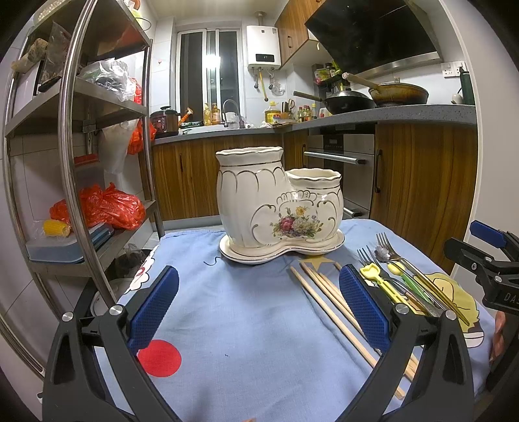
Query: Check whether the width of the cream ceramic utensil holder at pixel (279,201) is under 9.4 centimetres.
Result: no
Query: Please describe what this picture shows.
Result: The picture shows a kitchen in which a black gripper with blue pads faces a table with a blue cloth, a cream ceramic container with a floral design, chopsticks, forks and other utensils, with a metal shelf and wooden cabinets behind.
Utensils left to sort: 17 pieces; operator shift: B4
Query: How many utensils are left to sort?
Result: There are 17 pieces left to sort.
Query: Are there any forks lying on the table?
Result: Yes, there are.
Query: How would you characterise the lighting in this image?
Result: Bright and clear.
